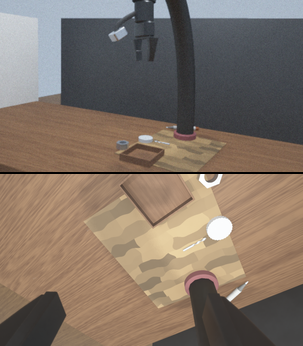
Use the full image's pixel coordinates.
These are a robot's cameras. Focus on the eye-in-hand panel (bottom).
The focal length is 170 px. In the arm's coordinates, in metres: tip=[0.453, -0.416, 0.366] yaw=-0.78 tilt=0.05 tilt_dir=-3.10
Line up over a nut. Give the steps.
Nut: at (210, 182)
Spot straight below the gripper: (153, 183)
Error right in the picture ≈ 0.106 m
Error up in the picture ≈ 0.005 m
Picture right, in the arm's axes = (cos(yaw), sin(yaw)) = (cos(-0.78), sin(-0.78)) = (0.711, -0.703)
Picture up, in the arm's axes = (-sin(yaw), cos(yaw)) = (0.703, 0.711)
Move = error right · picture right + error up · picture up = 0.106 · (0.711, -0.703) + 0.005 · (0.703, 0.711) = (0.079, -0.071) m
New position = tip + move = (0.453, -0.416) + (0.079, -0.071) = (0.532, -0.487) m
Length of the move = √(0.079² + (-0.071)²) = 0.106 m
Already lined up (within 0.02 m)? 0.106 ≥ 0.02, so no
